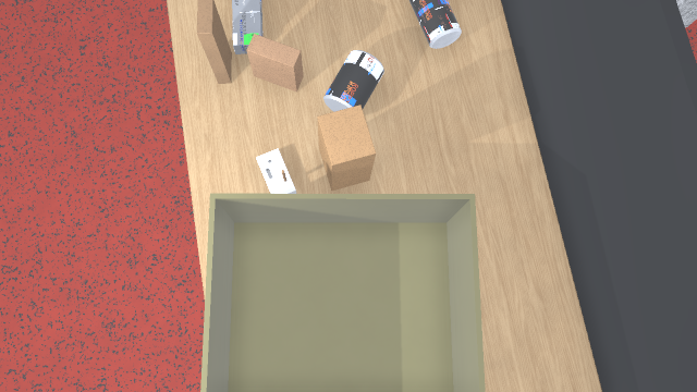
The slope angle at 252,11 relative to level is 0 deg.
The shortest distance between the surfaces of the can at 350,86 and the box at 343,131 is 3 centimetres.
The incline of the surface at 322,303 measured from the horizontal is 0 deg.
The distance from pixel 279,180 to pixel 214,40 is 27 centimetres.
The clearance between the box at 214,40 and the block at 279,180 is 16 centimetres.
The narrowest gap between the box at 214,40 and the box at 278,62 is 4 centimetres.
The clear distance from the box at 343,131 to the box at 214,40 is 21 centimetres.
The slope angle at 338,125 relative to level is 0 deg.
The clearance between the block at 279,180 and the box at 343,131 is 6 centimetres.
